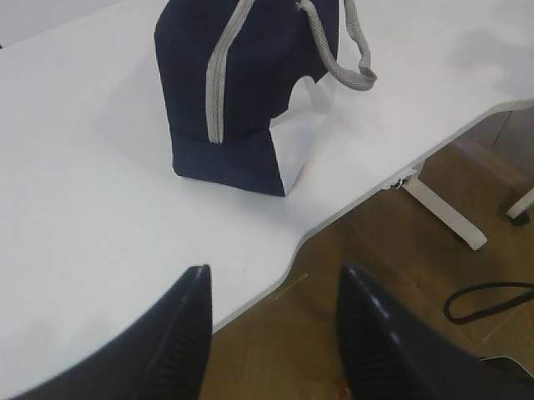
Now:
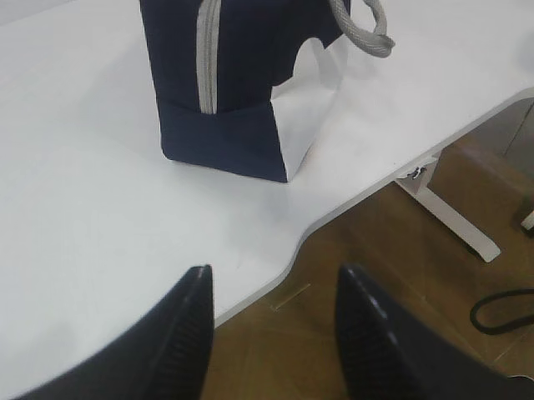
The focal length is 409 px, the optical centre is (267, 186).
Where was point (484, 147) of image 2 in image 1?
[473, 139]
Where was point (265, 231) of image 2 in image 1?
[266, 240]
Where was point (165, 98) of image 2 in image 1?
[177, 128]
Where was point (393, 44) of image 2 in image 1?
[375, 79]
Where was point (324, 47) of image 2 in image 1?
[315, 81]
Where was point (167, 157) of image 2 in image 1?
[177, 174]
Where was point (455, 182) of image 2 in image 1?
[445, 173]
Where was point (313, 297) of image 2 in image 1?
[311, 286]
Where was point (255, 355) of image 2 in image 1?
[258, 341]
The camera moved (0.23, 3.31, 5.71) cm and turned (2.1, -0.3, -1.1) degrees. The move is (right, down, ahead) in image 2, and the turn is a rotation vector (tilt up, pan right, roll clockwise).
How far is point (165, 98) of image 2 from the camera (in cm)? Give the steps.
Same point in image 1: (177, 128)
Lens distortion: small
Corrected for the turn = (177, 128) rotated by (-2.1, 0.3, 1.1) degrees = (181, 142)
Disparity in y = 142 - 98 = 44 px
Pixels from centre = 142 - 186 = -44 px
Depth = (focal length × move down - pixels from centre × move ahead) / disparity = (409 × 3.31 - (-44) × 5.71) / 44 = (1353.79 - (-251.24)) / 44 = 1605.03 / 44 = 36.5 cm
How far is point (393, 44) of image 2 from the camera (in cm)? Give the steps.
Same point in image 1: (375, 79)
Lens distortion: small
Corrected for the turn = (375, 79) rotated by (-2.1, 0.3, 1.1) degrees = (378, 97)
Disparity in y = 97 - 44 = 53 px
Pixels from centre = 97 - 186 = -89 px
Depth = (focal length × move down - pixels from centre × move ahead) / disparity = (409 × 3.31 - (-89) × 5.71) / 53 = (1353.79 - (-508.19)) / 53 = 1861.98 / 53 = 35.1 cm
